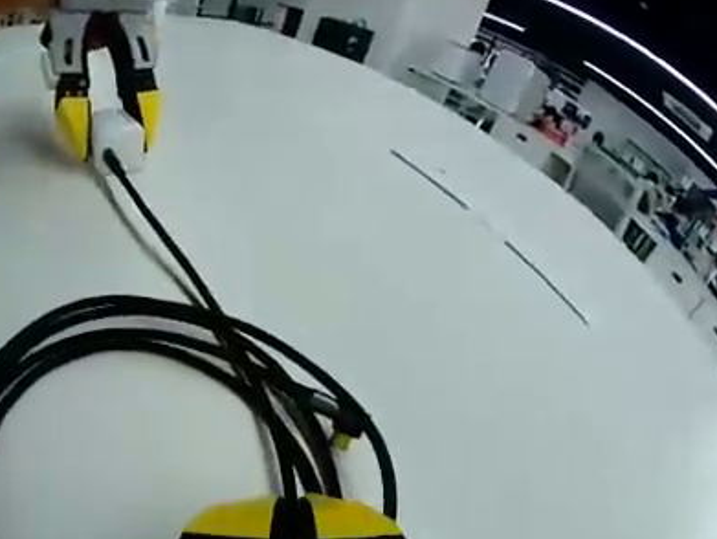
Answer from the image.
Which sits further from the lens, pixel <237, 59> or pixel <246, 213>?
pixel <237, 59>
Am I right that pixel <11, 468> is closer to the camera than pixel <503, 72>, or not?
Yep.
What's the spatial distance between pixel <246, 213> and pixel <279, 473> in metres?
0.170
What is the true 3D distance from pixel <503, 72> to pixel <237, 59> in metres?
2.111
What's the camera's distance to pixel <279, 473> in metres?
0.125
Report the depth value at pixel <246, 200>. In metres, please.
0.259
